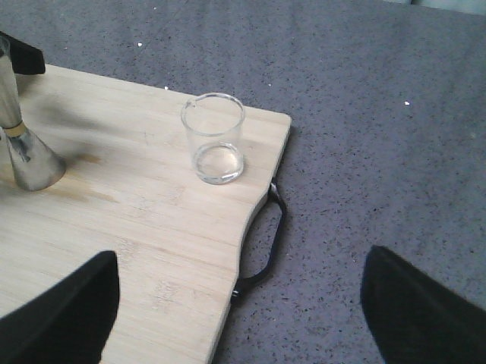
The picture puts the black handle at <261, 246> at a depth of 29.5 cm.
With respect to the gripper tips, the lateral displacement of the black handle at <261, 246> is 1.5 cm to the right.
